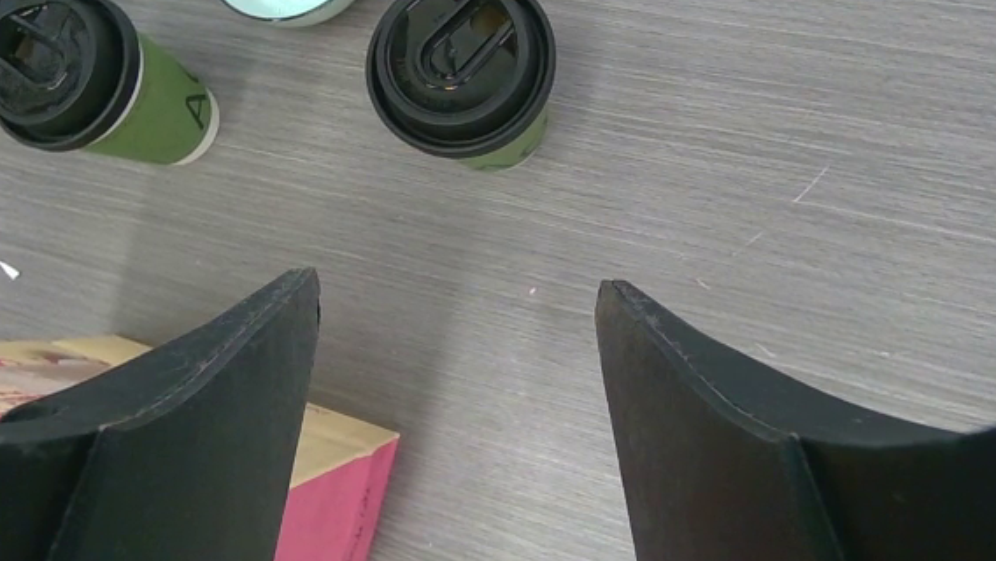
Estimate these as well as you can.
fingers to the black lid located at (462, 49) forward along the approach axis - 0.169 m
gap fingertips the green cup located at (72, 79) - 0.291 m
